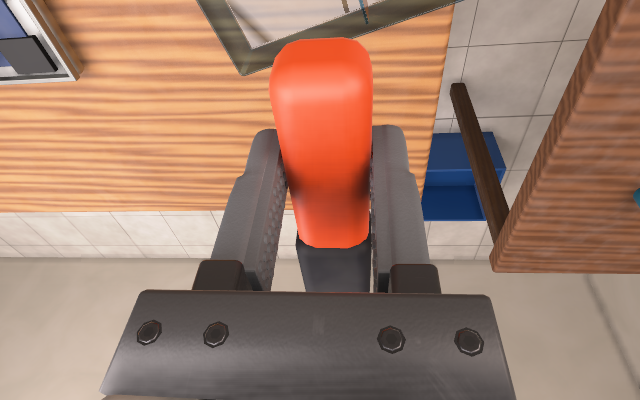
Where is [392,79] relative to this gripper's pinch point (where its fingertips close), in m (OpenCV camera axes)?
(0.102, -0.156, 0.407)

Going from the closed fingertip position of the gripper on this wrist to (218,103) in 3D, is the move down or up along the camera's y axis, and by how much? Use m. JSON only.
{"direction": "up", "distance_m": 0.134}

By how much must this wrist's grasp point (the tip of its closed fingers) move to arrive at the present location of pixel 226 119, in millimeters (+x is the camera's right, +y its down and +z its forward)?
(-158, -114, 481)

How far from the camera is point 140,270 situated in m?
2.409

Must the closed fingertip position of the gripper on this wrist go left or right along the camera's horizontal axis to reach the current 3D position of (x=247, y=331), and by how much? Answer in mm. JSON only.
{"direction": "left", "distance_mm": 16}

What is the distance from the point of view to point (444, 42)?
1.612ft

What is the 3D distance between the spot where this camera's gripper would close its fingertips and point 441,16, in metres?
0.426

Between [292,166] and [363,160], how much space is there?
0.84 inches

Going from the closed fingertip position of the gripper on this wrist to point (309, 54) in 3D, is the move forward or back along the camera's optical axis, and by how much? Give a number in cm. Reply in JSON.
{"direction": "back", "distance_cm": 3.4}

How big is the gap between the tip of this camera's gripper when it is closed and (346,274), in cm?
5.5

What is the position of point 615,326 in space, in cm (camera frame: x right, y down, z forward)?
(149.6, 64.0, 187.1)

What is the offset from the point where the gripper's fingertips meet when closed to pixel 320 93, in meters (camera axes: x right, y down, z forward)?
(-0.003, -0.007, -0.038)

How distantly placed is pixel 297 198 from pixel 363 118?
37 millimetres

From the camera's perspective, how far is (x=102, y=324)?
2.181m

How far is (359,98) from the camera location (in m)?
0.093

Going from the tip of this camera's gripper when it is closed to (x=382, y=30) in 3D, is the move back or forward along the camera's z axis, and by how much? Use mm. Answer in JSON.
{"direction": "forward", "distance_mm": 355}

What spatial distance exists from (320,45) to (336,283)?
3.84 inches

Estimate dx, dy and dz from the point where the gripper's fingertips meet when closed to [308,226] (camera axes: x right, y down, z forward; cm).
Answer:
(-0.7, 2.9, 0.3)

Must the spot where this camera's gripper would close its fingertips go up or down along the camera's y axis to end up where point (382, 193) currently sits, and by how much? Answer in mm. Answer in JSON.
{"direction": "down", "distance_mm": 17}

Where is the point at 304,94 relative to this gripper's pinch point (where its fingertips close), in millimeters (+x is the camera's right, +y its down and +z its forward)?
(-7, -7, -37)
